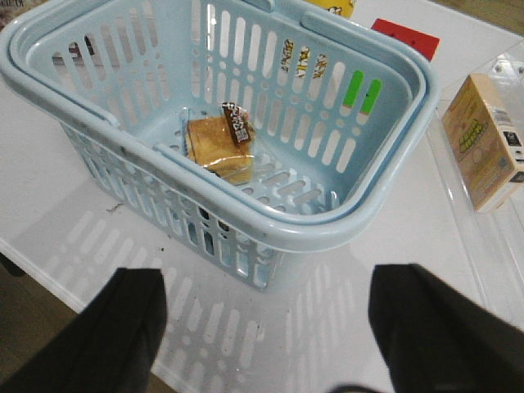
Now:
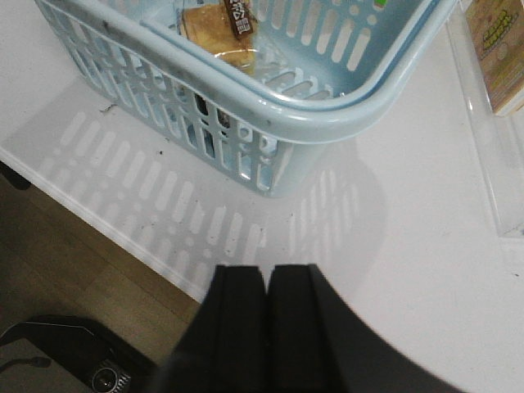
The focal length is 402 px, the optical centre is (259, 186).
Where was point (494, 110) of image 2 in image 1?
[475, 207]
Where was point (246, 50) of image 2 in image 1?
[245, 156]
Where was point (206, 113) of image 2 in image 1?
[207, 218]
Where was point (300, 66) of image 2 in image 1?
[294, 167]
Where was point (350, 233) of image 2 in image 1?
[346, 330]
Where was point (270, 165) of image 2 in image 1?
[266, 265]
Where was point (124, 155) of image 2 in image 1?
[127, 253]
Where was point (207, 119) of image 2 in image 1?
[208, 222]
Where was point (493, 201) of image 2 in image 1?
[483, 296]
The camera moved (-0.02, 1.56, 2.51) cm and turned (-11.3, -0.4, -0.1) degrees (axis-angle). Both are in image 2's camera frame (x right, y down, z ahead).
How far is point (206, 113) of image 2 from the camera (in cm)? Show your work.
Match in image 1: (207, 218)
Lens distortion: small
With the camera's turn undone = (207, 218) rotated by (11.3, 0.4, 0.1) degrees = (210, 138)
Disparity in y = 138 - 113 = 25 px
Pixels from centre = 138 - 186 = -48 px
Depth = (focal length * move down - pixels from centre * move ahead) / disparity = (402 * 1.56 - (-48) * 2.51) / 25 = (627.12 - (-120.48)) / 25 = 747.6 / 25 = 29.9 cm
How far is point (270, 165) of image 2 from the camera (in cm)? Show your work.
Match in image 1: (266, 265)
Lens distortion: small
With the camera's turn undone = (266, 265) rotated by (11.3, 0.4, 0.1) degrees = (269, 185)
Disparity in y = 185 - 165 = 20 px
Pixels from centre = 185 - 186 = -1 px
Depth = (focal length * move down - pixels from centre * move ahead) / disparity = (402 * 1.56 - (-1) * 2.51) / 20 = (627.12 - (-2.51)) / 20 = 629.63 / 20 = 31.5 cm
